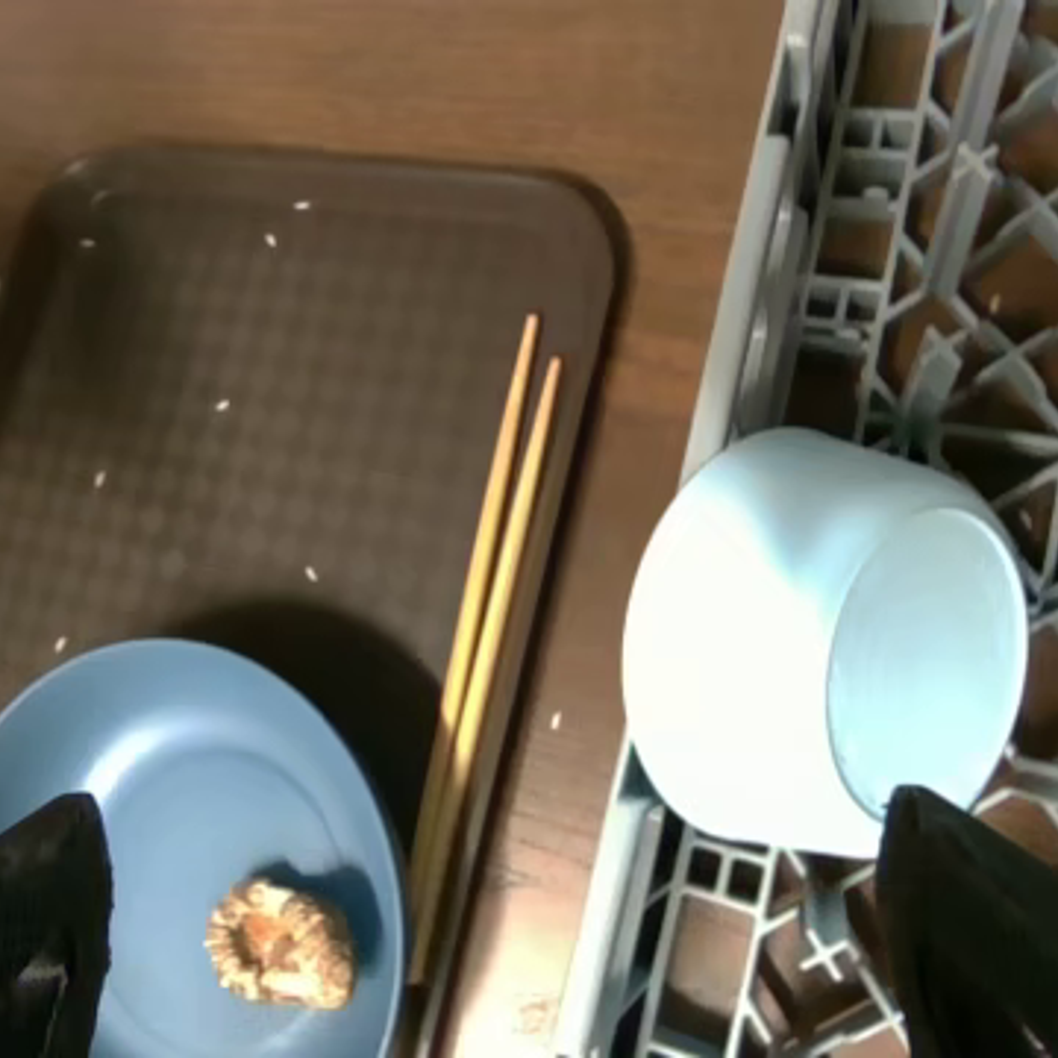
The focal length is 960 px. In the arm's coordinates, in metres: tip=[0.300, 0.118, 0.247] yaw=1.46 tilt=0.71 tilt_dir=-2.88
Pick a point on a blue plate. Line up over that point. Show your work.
Blue plate: at (163, 724)
Spot straight below the gripper: (692, 798)
Error right in the image ≈ -0.219 m
Error up in the image ≈ 0.021 m
Image right, in the arm's axes = (cos(yaw), sin(yaw)) = (cos(1.46), sin(1.46)) = (0.111, 0.994)
Image up, in the arm's axes = (-sin(yaw), cos(yaw)) = (-0.994, 0.111)
Move = error right · image right + error up · image up = -0.219 · (0.111, 0.994) + 0.021 · (-0.994, 0.111) = (-0.045, -0.215) m
Goal = tip + move = (0.300, 0.118) + (-0.045, -0.215) = (0.255, -0.097) m
Distance to move = √((-0.045)² + (-0.215)²) = 0.220 m
Lined up already (within 0.02 m)? 0.220 ≥ 0.02, so no
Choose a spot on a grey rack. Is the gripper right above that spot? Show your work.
Grey rack: at (880, 166)
Spot straight below the gripper: (692, 798)
Error right in the image ≈ 0.066 m
Error up in the image ≈ 0.218 m
Image right, in the arm's axes = (cos(yaw), sin(yaw)) = (cos(1.46), sin(1.46)) = (0.111, 0.994)
Image up, in the arm's axes = (-sin(yaw), cos(yaw)) = (-0.994, 0.111)
Move = error right · image right + error up · image up = 0.066 · (0.111, 0.994) + 0.218 · (-0.994, 0.111) = (-0.209, 0.090) m
Goal = tip + move = (0.300, 0.118) + (-0.209, 0.090) = (0.091, 0.208) m
Distance to move = √((-0.209)² + 0.090²) = 0.228 m
Lined up (within 0.02 m)? 0.228 ≥ 0.02, so no
